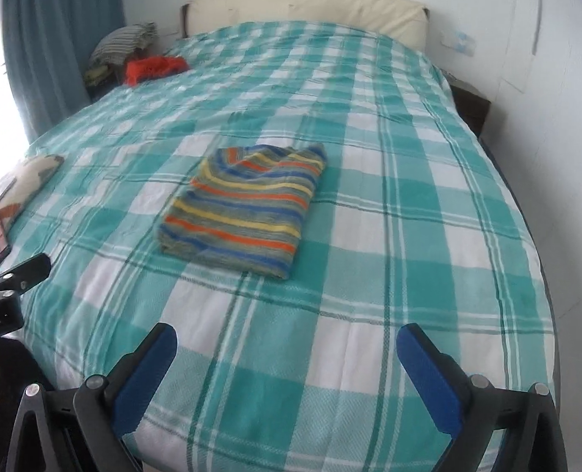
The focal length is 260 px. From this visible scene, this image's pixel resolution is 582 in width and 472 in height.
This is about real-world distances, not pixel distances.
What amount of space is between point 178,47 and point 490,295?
212.3cm

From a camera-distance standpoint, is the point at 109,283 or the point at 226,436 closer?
the point at 226,436

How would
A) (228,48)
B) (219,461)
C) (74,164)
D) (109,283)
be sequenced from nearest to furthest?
(219,461) → (109,283) → (74,164) → (228,48)

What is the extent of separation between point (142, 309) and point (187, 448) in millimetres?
173

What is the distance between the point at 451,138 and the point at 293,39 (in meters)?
1.097

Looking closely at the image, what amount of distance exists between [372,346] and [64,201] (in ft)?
2.099

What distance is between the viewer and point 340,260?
318 mm

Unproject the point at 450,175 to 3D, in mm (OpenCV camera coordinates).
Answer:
(315, -123, 435)

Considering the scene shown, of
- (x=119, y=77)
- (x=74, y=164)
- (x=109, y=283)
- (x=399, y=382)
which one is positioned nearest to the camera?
(x=399, y=382)

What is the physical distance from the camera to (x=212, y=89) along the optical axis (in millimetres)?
805

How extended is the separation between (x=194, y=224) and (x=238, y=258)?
0.084 meters

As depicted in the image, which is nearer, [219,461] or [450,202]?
[219,461]

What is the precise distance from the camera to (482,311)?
0.269m

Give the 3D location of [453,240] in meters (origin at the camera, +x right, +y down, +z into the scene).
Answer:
(0.248, 0.004, 0.342)

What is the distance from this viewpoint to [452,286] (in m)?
0.296

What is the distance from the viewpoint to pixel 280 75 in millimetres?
911

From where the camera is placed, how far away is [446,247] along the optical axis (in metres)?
0.336

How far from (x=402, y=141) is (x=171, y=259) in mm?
508

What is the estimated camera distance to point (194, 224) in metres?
0.333

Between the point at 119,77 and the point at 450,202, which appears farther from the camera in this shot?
the point at 119,77

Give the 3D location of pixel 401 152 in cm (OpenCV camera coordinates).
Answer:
(22.7, -17.3, 48.1)

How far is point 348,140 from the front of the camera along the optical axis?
0.504 meters

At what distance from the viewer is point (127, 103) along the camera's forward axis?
0.832 meters
